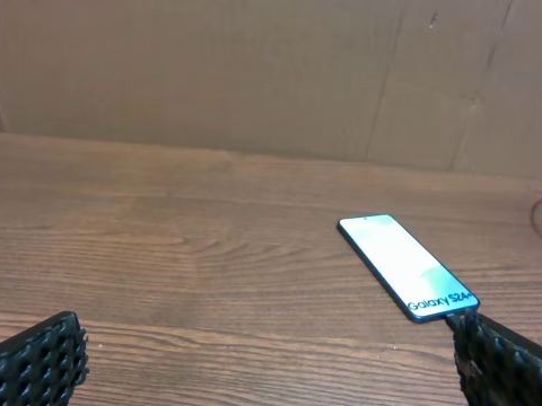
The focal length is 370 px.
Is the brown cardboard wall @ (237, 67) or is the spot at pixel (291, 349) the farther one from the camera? the brown cardboard wall @ (237, 67)
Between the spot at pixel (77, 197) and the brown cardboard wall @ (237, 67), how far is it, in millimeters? ~301 mm
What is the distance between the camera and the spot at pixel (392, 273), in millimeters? ~367 mm
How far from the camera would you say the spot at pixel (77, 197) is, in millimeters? ~453 mm
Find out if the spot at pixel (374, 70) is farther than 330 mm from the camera yes
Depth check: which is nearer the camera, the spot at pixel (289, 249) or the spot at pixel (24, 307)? the spot at pixel (24, 307)
